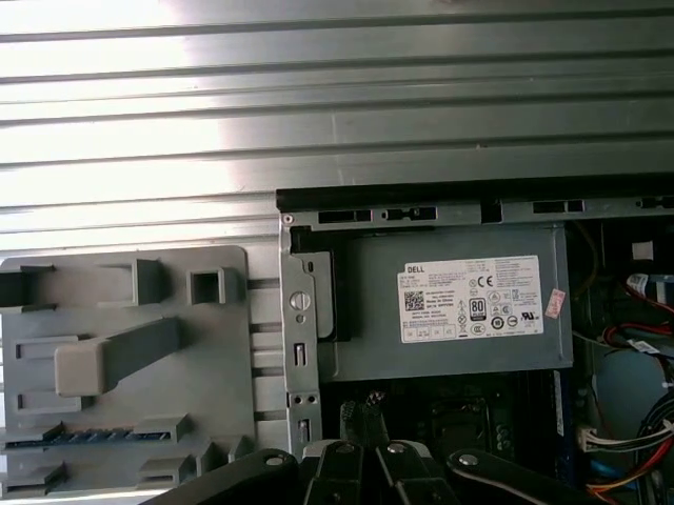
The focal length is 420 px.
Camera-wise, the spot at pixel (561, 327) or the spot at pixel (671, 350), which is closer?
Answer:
The spot at pixel (561, 327)
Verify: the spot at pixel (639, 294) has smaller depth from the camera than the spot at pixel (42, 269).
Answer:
Yes
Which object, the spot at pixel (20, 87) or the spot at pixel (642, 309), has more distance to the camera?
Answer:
The spot at pixel (20, 87)
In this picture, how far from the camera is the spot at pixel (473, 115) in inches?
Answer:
15.3 inches
